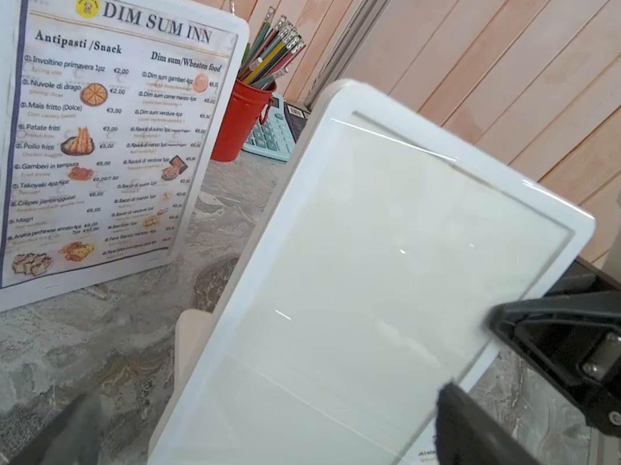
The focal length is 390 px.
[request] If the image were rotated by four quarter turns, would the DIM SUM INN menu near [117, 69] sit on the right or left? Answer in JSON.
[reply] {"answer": "left"}
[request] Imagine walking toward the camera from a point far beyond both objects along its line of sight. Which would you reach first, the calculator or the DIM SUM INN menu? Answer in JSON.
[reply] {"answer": "the calculator"}
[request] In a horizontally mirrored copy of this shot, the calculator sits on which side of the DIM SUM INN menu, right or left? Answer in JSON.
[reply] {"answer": "left"}
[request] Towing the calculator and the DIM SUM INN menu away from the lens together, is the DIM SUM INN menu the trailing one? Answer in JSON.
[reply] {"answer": "yes"}
